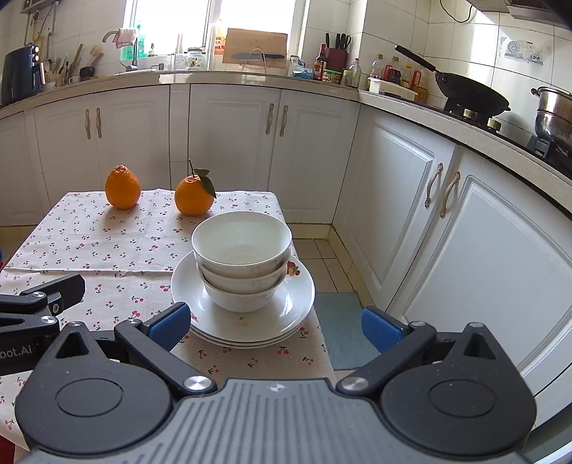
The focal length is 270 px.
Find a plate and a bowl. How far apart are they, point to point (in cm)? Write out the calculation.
Plate: at (290, 303), depth ≈ 34.1 cm
Bowl: at (227, 284), depth ≈ 26.9 cm
Gap in the image plane ≈ 7.7 cm
Depth gap = 34.1 − 26.9 = 7.2 cm
Distance = √(gap in the image plane² + depth gap²) = √(7.7² + 7.2²) = 10.5 cm
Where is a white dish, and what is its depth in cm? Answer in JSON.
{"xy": [233, 302], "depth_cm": 28.8}
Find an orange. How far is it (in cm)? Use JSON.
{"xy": [122, 186], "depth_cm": 47.4}
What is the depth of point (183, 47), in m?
1.118
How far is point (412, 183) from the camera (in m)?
0.777
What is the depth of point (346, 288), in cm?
120.4
